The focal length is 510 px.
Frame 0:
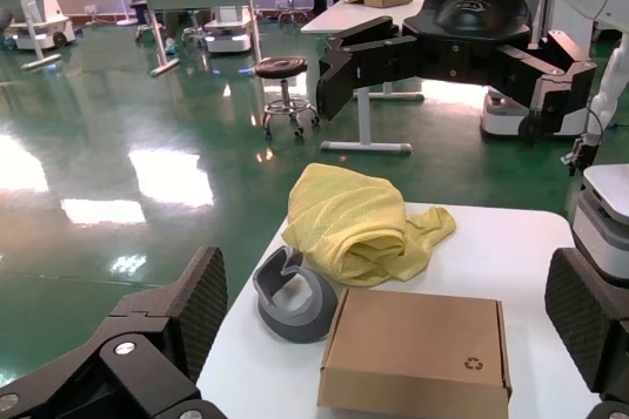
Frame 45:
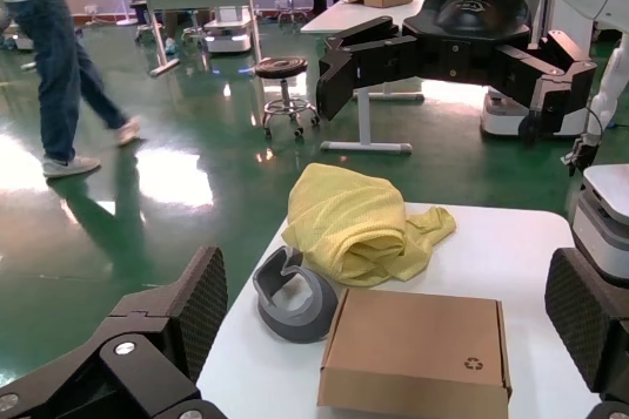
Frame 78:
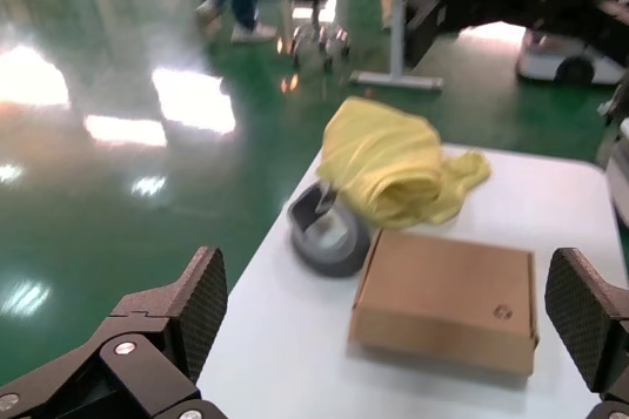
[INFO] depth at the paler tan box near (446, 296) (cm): 69
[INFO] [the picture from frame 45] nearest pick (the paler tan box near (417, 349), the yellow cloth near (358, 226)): paler tan box
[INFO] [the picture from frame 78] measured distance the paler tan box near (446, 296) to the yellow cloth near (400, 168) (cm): 31
